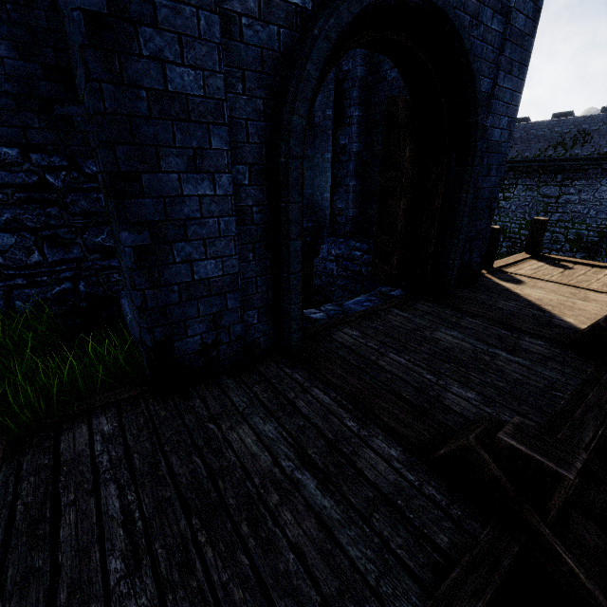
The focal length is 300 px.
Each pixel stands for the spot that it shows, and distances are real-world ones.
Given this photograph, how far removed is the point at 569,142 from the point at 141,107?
28.7 meters

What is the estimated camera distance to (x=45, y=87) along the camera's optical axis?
157 inches

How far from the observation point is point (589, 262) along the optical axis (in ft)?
26.8

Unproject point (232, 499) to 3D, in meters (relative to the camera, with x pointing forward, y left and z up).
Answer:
(2.05, 0.48, -1.33)

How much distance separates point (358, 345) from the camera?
396 cm

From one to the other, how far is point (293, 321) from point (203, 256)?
1.21 metres

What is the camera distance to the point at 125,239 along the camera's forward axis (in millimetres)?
2439

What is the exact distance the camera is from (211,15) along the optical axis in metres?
2.30

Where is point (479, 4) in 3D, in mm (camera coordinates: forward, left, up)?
(3992, -2314, 3936)

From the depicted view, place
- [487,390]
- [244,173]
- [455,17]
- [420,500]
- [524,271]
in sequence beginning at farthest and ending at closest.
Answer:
1. [524,271]
2. [455,17]
3. [487,390]
4. [244,173]
5. [420,500]

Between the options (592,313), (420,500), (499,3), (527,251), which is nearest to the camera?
(420,500)

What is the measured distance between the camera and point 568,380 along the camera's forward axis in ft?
10.7

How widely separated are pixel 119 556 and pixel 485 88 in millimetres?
6717

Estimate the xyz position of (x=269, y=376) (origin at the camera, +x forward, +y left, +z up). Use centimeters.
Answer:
(334, 37, -80)

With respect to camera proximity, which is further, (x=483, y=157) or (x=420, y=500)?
(x=483, y=157)

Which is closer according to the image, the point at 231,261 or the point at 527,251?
the point at 231,261

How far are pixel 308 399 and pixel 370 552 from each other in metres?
1.36

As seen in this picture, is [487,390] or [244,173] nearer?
[244,173]

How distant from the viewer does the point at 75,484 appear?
84.8 inches

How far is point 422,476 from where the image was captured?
7.27 feet

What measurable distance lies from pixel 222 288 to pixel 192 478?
1.65m

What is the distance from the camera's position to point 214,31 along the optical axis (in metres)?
2.34

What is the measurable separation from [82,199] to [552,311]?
297 inches
